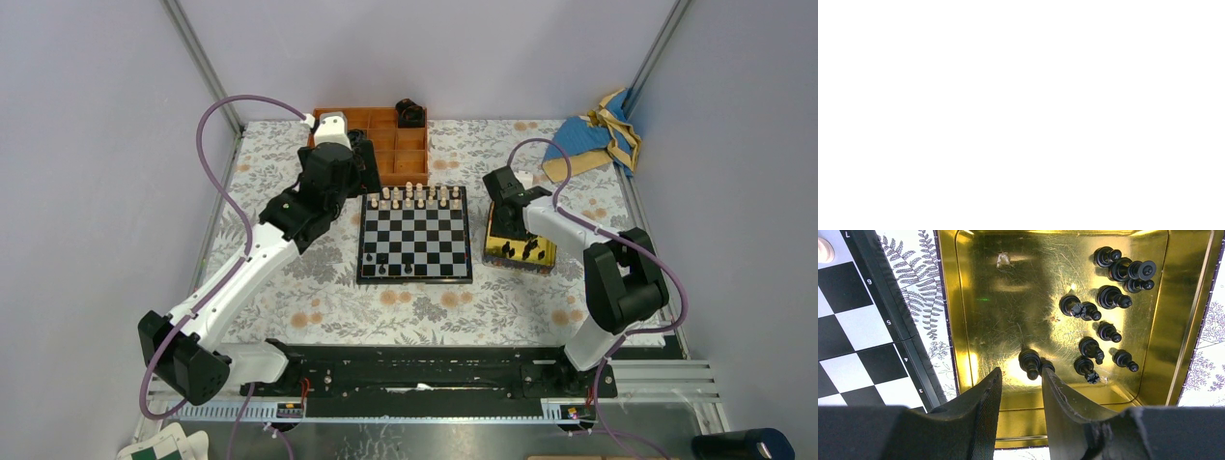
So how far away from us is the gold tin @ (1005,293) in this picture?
6.8 inches, roughly.
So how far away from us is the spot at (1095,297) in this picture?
7.0 inches, roughly.
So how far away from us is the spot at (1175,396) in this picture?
6.4 inches, roughly.
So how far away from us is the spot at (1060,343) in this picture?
7.5 inches, roughly.
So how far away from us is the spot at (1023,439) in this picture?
6.8 inches, roughly.
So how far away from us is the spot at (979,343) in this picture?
7.3 inches, roughly.
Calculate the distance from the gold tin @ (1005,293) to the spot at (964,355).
Approximately 2.4 inches.
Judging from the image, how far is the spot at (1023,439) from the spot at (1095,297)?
Somewhere around 5.3 inches.
